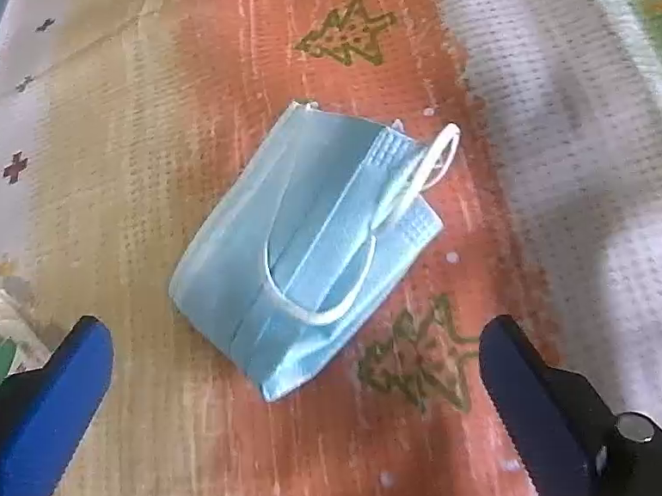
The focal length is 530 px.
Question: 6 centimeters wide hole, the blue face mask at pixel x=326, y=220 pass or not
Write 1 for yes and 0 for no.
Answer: 0

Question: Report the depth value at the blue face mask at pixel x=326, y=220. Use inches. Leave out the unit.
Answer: 6.1

